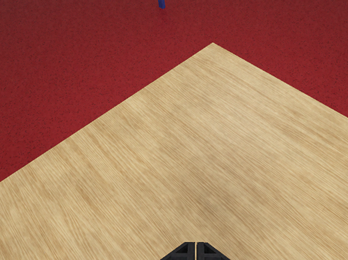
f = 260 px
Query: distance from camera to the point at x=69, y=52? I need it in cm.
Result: 207.3
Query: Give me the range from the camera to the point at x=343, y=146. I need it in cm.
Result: 47.5
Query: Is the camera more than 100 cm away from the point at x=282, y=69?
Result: Yes
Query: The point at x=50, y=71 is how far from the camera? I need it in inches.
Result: 76.8
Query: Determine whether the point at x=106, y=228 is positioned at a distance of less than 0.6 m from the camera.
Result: Yes
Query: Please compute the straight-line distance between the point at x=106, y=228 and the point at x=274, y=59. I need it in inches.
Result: 69.1
